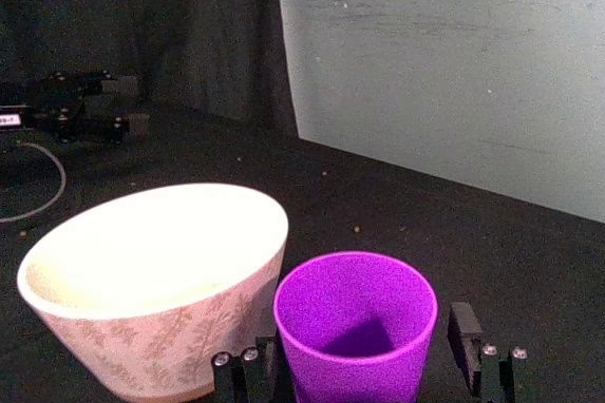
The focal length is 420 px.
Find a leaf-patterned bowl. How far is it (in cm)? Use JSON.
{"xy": [155, 281], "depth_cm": 28.0}
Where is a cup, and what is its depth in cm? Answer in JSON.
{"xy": [355, 311], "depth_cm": 20.6}
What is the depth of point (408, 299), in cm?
18.8
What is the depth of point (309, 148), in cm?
57.5
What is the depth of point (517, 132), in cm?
70.3
